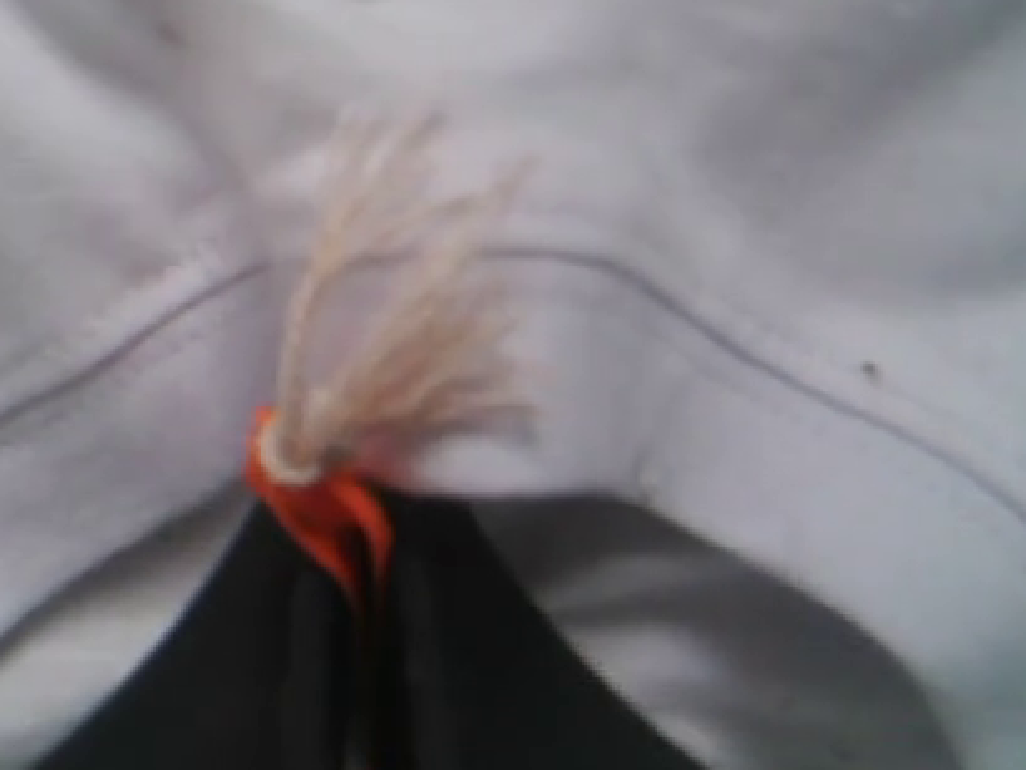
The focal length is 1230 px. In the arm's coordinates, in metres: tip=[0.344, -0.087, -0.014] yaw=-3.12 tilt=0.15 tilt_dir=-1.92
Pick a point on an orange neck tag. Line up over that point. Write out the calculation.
Orange neck tag: pixel (319, 510)
Going straight down, the gripper lands at: (364, 509)
Error right in the image: about -0.005 m
Error up in the image: about 0.011 m
Image right, in the arm's axes = (cos(yaw), sin(yaw)) = (cos(-3.12), sin(-3.12)) = (-1.000, -0.022)
Image up, in the arm's axes = (-sin(yaw), cos(yaw)) = (0.022, -1.000)
Move = error right * image right + error up * image up = -0.005 * (-1.000, -0.022) + 0.011 * (0.022, -1.000) = (0.005, -0.011) m
Target = tip + move = (0.344, -0.087) + (0.005, -0.011) = (0.349, -0.098) m
Length of the move = sqrt(0.005^2 + (-0.011)^2) = 0.012 m
Lined up already (within 0.02 m)? 0.012 < 0.02, so yes
